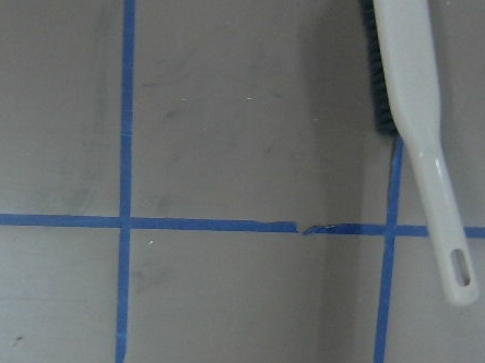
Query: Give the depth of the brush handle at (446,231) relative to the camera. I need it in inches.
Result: The brush handle at (446,231) sits about 14.8 in away.
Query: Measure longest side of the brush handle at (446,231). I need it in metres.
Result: Best guess, 0.123 m.
